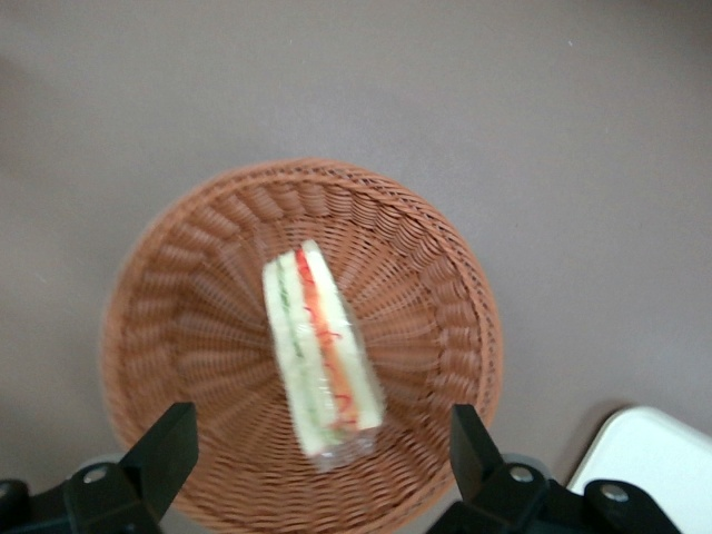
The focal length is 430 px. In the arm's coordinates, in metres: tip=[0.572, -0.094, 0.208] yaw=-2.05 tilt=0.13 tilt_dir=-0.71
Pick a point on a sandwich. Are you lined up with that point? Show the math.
Sandwich: pixel (317, 346)
Going straight down, the gripper lands at: (333, 353)
Gap right in the picture ~ -0.010 m
Gap up in the picture ~ 0.004 m
Picture right, in the arm's axes = (cos(yaw), sin(yaw)) = (cos(-2.05), sin(-2.05)) = (-0.461, -0.887)
Picture up, in the arm's axes = (-sin(yaw), cos(yaw)) = (0.887, -0.461)
Move = gap right * picture right + gap up * picture up = -0.010 * (-0.461, -0.887) + 0.004 * (0.887, -0.461) = (0.008, 0.007) m
Goal = tip + move = (0.572, -0.094) + (0.008, 0.007) = (0.580, -0.087) m
Distance to move = sqrt(0.008**2 + 0.007**2) = 0.011 m
Lined up (within 0.02 m)? 0.011 < 0.02, so yes
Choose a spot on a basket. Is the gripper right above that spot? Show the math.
Basket: pixel (201, 323)
Going straight down, the gripper lands at: (333, 353)
Gap right in the picture ~ -0.110 m
Gap up in the picture ~ 0.005 m
Picture right, in the arm's axes = (cos(yaw), sin(yaw)) = (cos(-2.05), sin(-2.05)) = (-0.461, -0.887)
Picture up, in the arm's axes = (-sin(yaw), cos(yaw)) = (0.887, -0.461)
Move = gap right * picture right + gap up * picture up = -0.110 * (-0.461, -0.887) + 0.005 * (0.887, -0.461) = (0.055, 0.095) m
Goal = tip + move = (0.572, -0.094) + (0.055, 0.095) = (0.627, 0.001) m
Distance to move = sqrt(0.055**2 + 0.095**2) = 0.110 m
Lined up (within 0.02 m)? 0.110 >= 0.02, so no
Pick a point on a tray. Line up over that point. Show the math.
Tray: pixel (656, 456)
Going straight down, the gripper lands at: (333, 353)
Gap right in the picture ~ 0.284 m
Gap up in the picture ~ -0.122 m
Picture right, in the arm's axes = (cos(yaw), sin(yaw)) = (cos(-2.05), sin(-2.05)) = (-0.461, -0.887)
Picture up, in the arm's axes = (-sin(yaw), cos(yaw)) = (0.887, -0.461)
Move = gap right * picture right + gap up * picture up = 0.284 * (-0.461, -0.887) + (-0.122) * (0.887, -0.461) = (-0.239, -0.196) m
Goal = tip + move = (0.572, -0.094) + (-0.239, -0.196) = (0.333, -0.290) m
Distance to move = sqrt((-0.239)**2 + (-0.196)**2) = 0.309 m
Lined up to begin with (within 0.02 m)? 0.309 >= 0.02, so no
